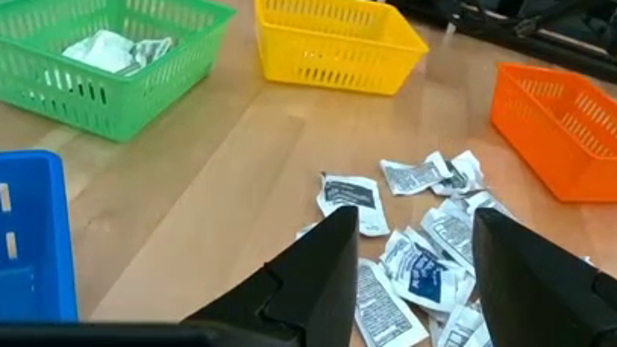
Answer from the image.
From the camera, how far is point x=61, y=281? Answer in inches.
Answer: 6.9 in
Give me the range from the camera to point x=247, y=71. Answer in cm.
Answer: 43.6 cm
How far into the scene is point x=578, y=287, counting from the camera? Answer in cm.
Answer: 6.5 cm
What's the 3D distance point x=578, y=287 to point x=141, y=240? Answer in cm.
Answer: 23.4 cm
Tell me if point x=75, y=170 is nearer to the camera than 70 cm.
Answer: Yes
